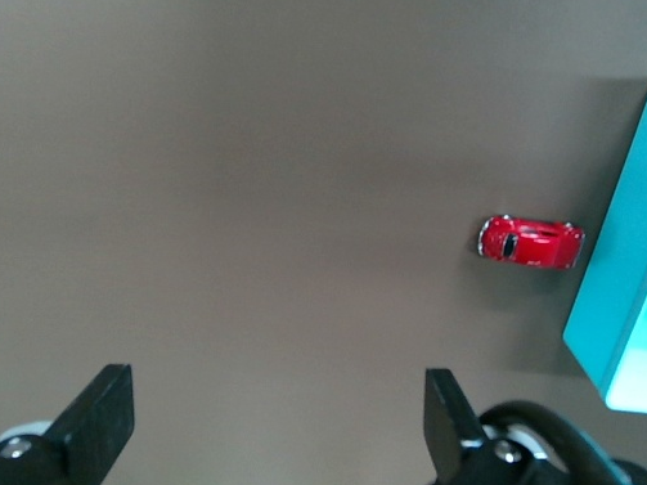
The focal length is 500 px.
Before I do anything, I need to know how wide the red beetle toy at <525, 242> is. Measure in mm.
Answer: ~46 mm
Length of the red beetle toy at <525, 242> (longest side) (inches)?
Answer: ~4.1 in
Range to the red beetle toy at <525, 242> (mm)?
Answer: ~495 mm
